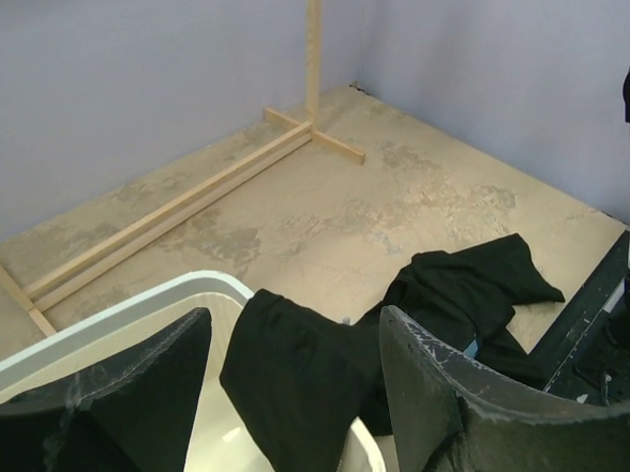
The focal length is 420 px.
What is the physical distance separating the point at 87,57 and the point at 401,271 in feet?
1.93

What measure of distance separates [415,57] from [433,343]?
96.8cm

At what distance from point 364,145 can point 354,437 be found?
68.2 centimetres

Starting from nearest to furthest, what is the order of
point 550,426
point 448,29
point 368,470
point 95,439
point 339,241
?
point 550,426 → point 95,439 → point 368,470 → point 339,241 → point 448,29

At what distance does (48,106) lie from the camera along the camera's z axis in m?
0.65

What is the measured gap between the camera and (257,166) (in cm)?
80.3

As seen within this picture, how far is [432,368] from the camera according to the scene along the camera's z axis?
0.286 feet

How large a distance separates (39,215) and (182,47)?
15.23 inches

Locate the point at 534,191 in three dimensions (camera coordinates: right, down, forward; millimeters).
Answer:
(418, -86, 788)

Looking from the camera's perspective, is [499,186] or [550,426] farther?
[499,186]

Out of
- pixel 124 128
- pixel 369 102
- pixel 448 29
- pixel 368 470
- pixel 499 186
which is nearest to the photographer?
pixel 368 470

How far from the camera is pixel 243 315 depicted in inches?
14.14

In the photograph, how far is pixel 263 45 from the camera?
855mm

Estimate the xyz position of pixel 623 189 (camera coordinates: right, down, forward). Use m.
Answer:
(0.558, -0.084, 0.744)

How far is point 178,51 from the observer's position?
0.74 metres

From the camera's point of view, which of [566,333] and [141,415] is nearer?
[141,415]

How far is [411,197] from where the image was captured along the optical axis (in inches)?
30.38

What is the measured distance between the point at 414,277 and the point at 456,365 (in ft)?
1.75

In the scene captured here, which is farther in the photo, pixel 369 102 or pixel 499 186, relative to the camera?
pixel 369 102

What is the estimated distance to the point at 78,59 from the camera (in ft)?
2.11

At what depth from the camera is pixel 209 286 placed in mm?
397

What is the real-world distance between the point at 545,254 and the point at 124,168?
2.505 feet

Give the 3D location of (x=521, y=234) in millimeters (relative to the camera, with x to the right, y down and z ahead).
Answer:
(354, -2, 708)
